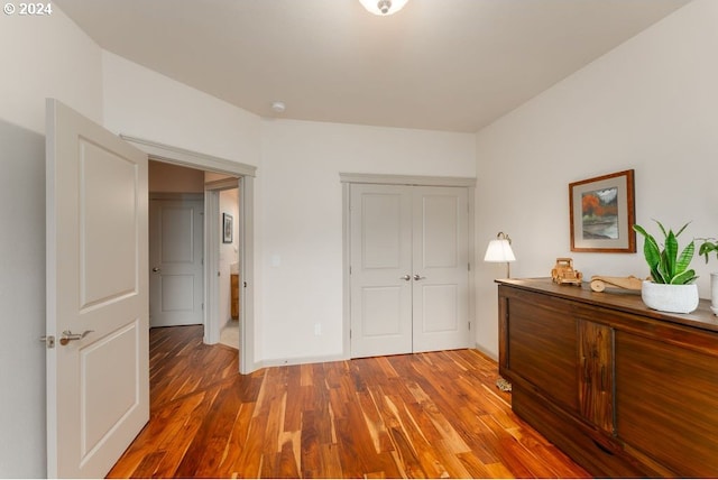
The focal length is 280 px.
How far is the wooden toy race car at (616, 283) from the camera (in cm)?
163.8
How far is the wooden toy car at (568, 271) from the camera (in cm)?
204.7
